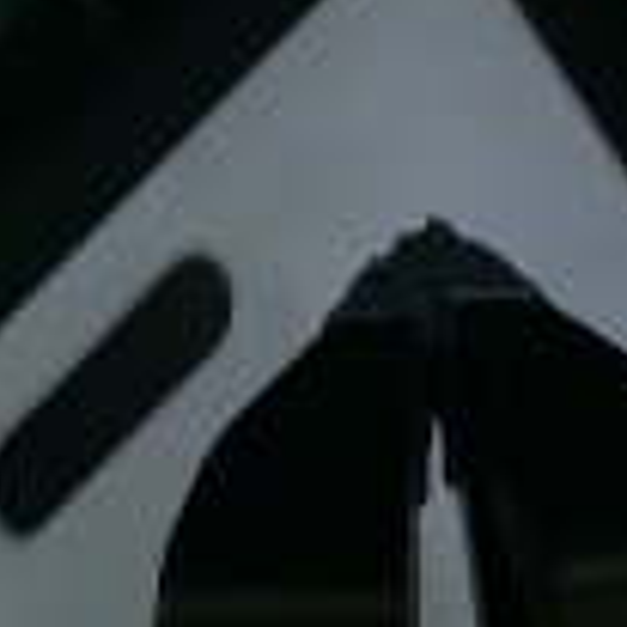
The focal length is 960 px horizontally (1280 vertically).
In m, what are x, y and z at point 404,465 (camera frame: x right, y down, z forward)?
(0.008, 0.010, 0.087)

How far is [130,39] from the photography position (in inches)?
11.97

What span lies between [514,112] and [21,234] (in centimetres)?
15.5

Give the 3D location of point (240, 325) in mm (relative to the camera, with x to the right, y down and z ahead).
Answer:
(-21, 2, 282)

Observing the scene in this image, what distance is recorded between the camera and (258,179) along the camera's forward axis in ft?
0.94

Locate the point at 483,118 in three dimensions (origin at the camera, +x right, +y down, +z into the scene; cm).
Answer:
(4.9, -4.2, 27.0)

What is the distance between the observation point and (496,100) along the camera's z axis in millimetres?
269

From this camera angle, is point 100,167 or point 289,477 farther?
point 100,167

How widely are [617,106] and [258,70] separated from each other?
4.22 inches

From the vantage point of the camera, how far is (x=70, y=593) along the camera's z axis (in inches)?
11.27

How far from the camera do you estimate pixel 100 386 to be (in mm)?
292

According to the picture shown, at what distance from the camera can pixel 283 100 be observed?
0.29 metres

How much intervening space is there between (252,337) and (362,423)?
18.9cm

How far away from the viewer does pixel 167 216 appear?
29.3cm

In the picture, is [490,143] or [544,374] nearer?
[544,374]

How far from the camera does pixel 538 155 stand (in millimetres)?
264

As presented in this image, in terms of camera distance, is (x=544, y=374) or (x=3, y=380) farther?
(x=3, y=380)

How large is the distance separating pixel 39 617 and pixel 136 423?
0.05 m

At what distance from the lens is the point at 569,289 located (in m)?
0.26

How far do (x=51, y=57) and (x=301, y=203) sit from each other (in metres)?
0.09

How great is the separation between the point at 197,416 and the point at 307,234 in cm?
5.0
